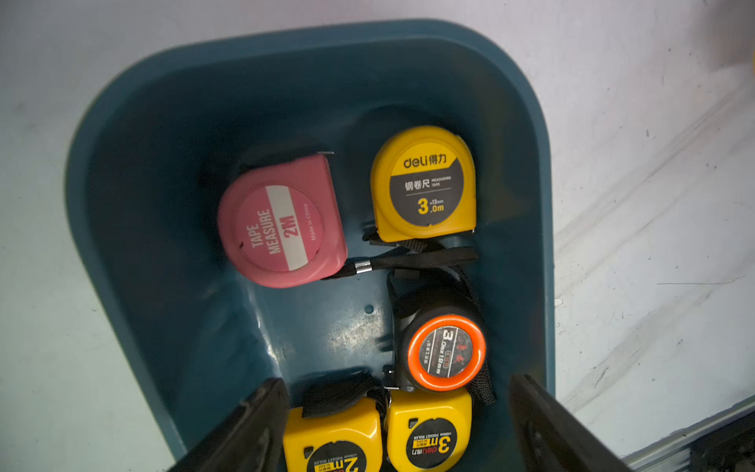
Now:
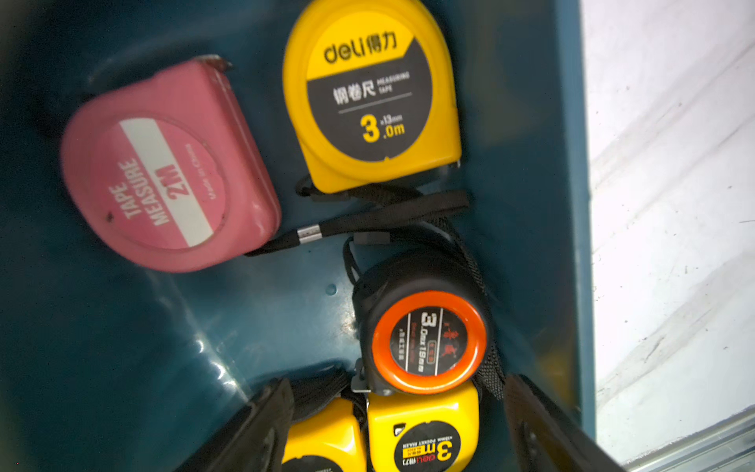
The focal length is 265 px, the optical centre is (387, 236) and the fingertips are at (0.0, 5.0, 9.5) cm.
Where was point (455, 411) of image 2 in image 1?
[455, 411]
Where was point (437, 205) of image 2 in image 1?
[456, 256]
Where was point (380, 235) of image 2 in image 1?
[413, 272]
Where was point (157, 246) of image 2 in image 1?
[267, 268]
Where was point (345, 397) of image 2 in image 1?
[370, 396]
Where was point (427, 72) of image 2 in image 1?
[461, 177]
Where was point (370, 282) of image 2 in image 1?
[406, 305]
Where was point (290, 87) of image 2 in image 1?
[378, 177]
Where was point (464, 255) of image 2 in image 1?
[470, 291]
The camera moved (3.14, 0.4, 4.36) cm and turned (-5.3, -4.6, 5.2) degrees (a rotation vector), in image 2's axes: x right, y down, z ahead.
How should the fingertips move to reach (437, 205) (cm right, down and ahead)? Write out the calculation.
Match in image 1: (456, 256)
Lens distortion: small
With the camera's turn undone = (456, 256) rotated by (5.3, 4.6, -5.2) degrees = (480, 224)
Shift in x = 480 − 437 = 43 px
Pixels from centre = 480 − 387 = 93 px
Depth = (focal length × move right − pixels from centre × move ahead) / shift = (265 × 3.14 − 93 × 4.36) / 43 = (832.1 − 405.48) / 43 = 426.62 / 43 = 9.9 cm
Right of the camera = (x − centre x) × depth / focal length = (437 − 387) × 9.9 / 265 = 1.9 cm
Down from the camera = (y − centre y) × depth / focal length = (205 − 236) × 9.9 / 265 = -1.2 cm
From the fingertips = (right, down, depth) − fingertips = (1.9, -1.2, 9.9) − (0.0, 5.0, 9.5) = (1.9, -6.2, 0.4) cm
Would the fingertips close on that exact spot? no
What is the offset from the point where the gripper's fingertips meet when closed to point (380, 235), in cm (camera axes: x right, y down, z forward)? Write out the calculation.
Match in image 1: (413, 272)
Lens distortion: small
With the camera's turn undone = (413, 272) rotated by (5.3, 4.6, -5.2) degrees = (436, 244)
Shift in x = 436 − 380 = 56 px
Pixels from centre = 436 − 387 = 49 px
Depth = (focal length × move right − pixels from centre × move ahead) / shift = (265 × 3.14 − 49 × 4.36) / 56 = (832.1 − 213.64) / 56 = 618.46 / 56 = 11.0 cm
Right of the camera = (x − centre x) × depth / focal length = (380 − 387) × 11.0 / 265 = -0.3 cm
Down from the camera = (y − centre y) × depth / focal length = (235 − 236) × 11.0 / 265 = 0.0 cm
From the fingertips = (right, down, depth) − fingertips = (-0.3, 0.0, 11.0) − (0.0, 5.0, 9.5) = (-0.3, -5.0, 1.5) cm
Would the fingertips close on that exact spot? no
